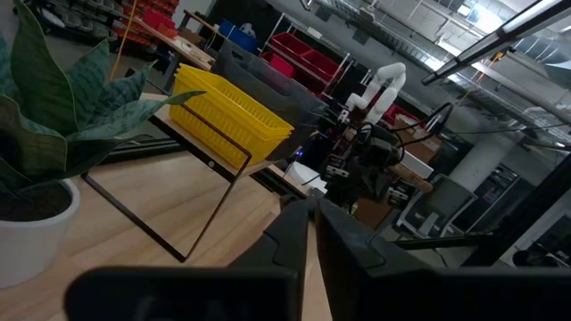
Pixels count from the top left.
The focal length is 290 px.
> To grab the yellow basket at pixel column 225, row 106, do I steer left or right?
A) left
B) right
A
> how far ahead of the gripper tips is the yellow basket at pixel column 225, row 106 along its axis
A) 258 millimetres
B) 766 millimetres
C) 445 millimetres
A
